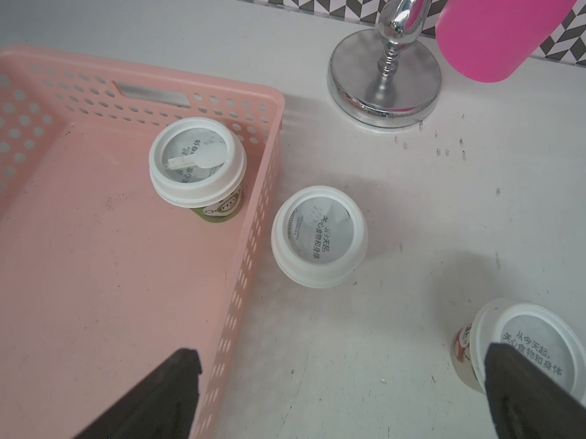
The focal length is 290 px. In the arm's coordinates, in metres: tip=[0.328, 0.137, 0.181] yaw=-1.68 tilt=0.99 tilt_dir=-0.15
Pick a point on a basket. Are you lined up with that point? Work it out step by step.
Basket: pixel (52, 279)
Spot straight below the gripper: (312, 364)
Error right in the image ≈ -0.225 m
Error up in the image ≈ 0.057 m
Image right, in the arm's axes = (cos(yaw), sin(yaw)) = (cos(-1.68), sin(-1.68)) = (-0.109, -0.994)
Image up, in the arm's axes = (-sin(yaw), cos(yaw)) = (0.994, -0.109)
Move = error right · image right + error up · image up = -0.225 · (-0.109, -0.994) + 0.057 · (0.994, -0.109) = (0.081, 0.217) m
Goal = tip + move = (0.328, 0.137) + (0.081, 0.217) = (0.409, 0.354) m
Length of the move = √(0.081² + 0.217²) = 0.232 m
Lined up (within 0.02 m)? 0.232 ≥ 0.02, so no
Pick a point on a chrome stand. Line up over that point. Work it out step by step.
Chrome stand: pixel (385, 78)
Spot straight below the gripper: (312, 364)
Error right in the image ≈ 0.085 m
Error up in the image ≈ 0.296 m
Image right, in the arm's axes = (cos(yaw), sin(yaw)) = (cos(-1.68), sin(-1.68)) = (-0.109, -0.994)
Image up, in the arm's axes = (-sin(yaw), cos(yaw)) = (0.994, -0.109)
Move = error right · image right + error up · image up = 0.085 · (-0.109, -0.994) + 0.296 · (0.994, -0.109) = (0.285, -0.117) m
Goal = tip + move = (0.328, 0.137) + (0.285, -0.117) = (0.613, 0.020) m
Length of the move = √(0.285² + (-0.117)²) = 0.308 m
Lined up before the move (within 0.02 m)? 0.308 ≥ 0.02, so no
